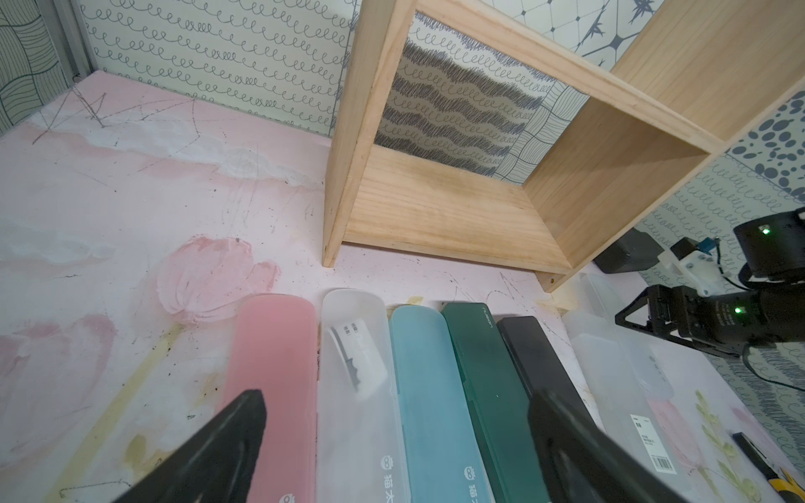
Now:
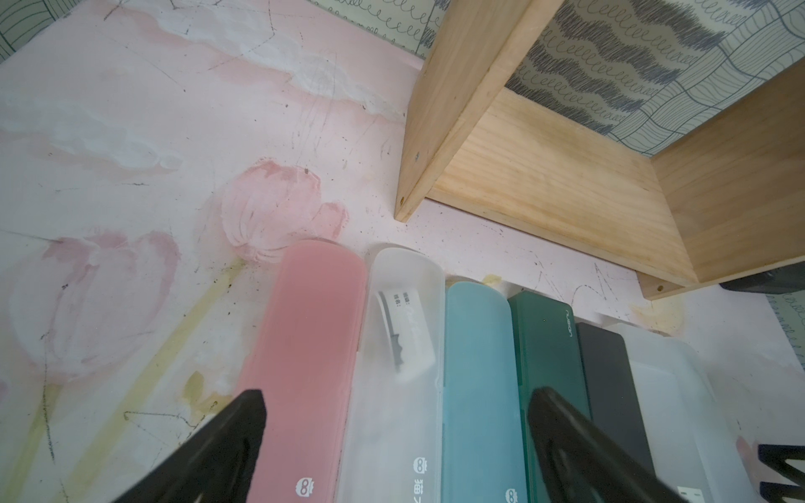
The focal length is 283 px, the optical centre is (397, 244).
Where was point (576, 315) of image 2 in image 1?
[493, 312]
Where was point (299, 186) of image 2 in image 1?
[231, 253]
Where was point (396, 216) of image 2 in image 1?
[324, 263]
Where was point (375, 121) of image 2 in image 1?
[297, 191]
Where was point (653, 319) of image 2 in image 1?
[555, 307]
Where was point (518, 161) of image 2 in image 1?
[415, 202]
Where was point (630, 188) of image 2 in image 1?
[509, 209]
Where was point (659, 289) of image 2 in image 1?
[552, 282]
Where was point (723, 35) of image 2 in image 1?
[542, 98]
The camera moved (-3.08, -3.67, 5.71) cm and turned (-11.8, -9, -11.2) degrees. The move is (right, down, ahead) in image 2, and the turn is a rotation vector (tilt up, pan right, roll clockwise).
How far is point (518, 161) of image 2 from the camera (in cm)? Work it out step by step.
Match in image 1: (415, 202)
Lens distortion: small
Corrected for the turn = (415, 202) rotated by (11.8, 9, 11.2) degrees = (477, 147)
Disparity in x = 477 - 518 = -41 px
Pixels from centre = 477 - 397 = 80 px
Depth = (focal length · move right - pixels from centre · move ahead) / disparity = (283 · (-3.08) - 80 · 5.71) / (-41) = (-871.64 - 456.8) / (-41) = -1328.44 / (-41) = 32.4 cm
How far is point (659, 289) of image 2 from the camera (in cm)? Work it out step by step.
Match in image 1: (552, 282)
Lens distortion: small
Corrected for the turn = (552, 282) rotated by (11.8, 9, 11.2) degrees = (606, 261)
Disparity in x = 606 - 659 = -53 px
Pixels from centre = 606 - 397 = 209 px
Depth = (focal length · move right - pixels from centre · move ahead) / disparity = (283 · (-3.08) - 209 · 5.71) / (-53) = (-871.64 - 1193.39) / (-53) = -2065.03 / (-53) = 39.0 cm
